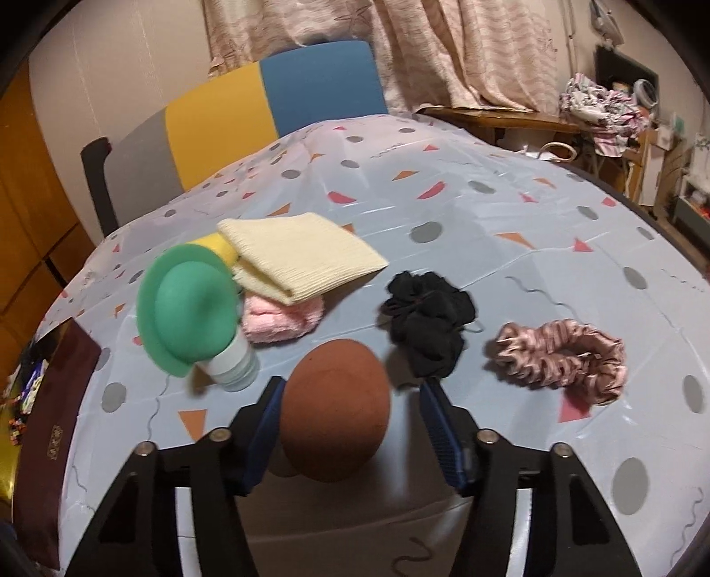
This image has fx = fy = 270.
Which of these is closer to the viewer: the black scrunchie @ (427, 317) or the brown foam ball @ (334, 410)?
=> the brown foam ball
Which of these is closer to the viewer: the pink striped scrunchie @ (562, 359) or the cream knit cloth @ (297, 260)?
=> the pink striped scrunchie
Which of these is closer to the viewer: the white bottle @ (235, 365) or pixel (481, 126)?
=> the white bottle @ (235, 365)
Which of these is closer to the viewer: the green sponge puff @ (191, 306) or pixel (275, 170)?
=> the green sponge puff @ (191, 306)
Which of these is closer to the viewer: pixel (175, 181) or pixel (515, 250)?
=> pixel (515, 250)
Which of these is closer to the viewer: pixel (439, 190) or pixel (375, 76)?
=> pixel (439, 190)
